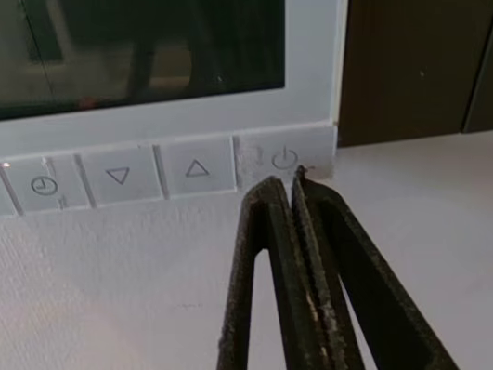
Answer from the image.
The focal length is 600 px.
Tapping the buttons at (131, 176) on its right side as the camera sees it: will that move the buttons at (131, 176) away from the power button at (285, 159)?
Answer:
yes
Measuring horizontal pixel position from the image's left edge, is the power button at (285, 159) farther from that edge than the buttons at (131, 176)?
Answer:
yes
